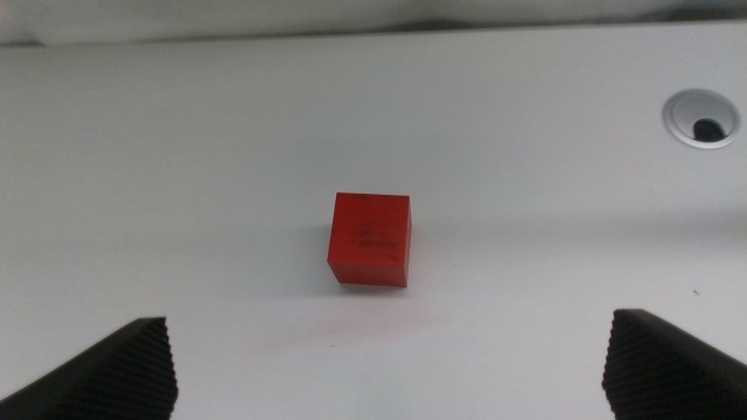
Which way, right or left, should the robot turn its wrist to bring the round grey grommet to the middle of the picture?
right

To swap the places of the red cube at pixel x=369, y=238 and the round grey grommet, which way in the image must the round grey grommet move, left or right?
left

